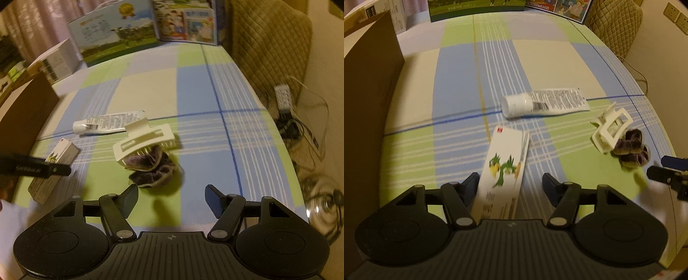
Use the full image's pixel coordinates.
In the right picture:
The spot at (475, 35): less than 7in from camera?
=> No.
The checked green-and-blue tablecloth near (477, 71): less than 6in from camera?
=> No.
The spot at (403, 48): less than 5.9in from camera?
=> No.
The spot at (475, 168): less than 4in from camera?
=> No.
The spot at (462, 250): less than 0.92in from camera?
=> No.
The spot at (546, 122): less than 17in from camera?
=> Yes.
